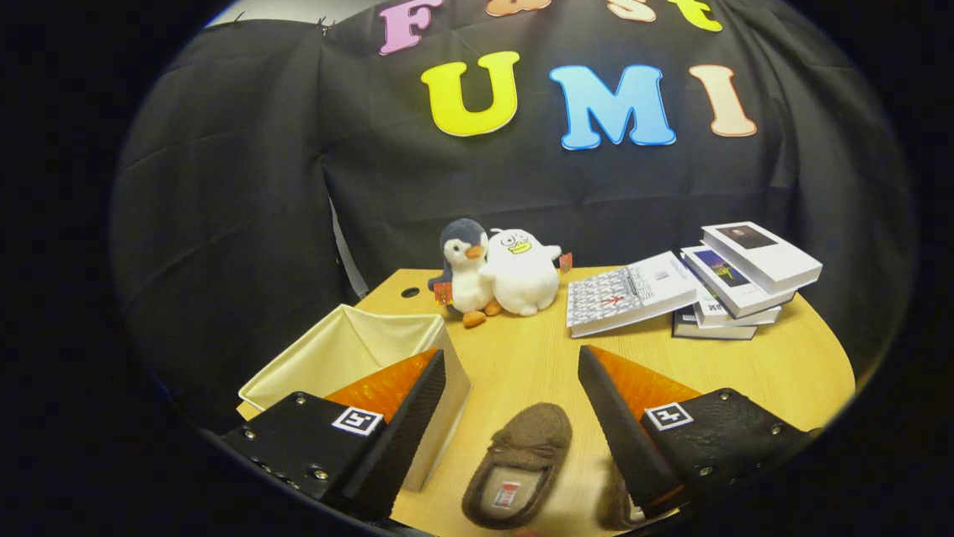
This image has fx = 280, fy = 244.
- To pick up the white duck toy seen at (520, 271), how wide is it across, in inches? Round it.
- I'd say 6 in.
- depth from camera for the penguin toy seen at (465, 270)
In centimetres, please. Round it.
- I'd estimate 56 cm.
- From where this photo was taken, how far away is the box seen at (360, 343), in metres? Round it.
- Somewhere near 0.37 m.
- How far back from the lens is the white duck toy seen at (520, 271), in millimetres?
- 545 mm or so.
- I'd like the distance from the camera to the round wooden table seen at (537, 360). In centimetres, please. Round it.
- It's 43 cm away.
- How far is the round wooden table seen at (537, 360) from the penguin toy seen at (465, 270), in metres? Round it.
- Estimated: 0.25 m.
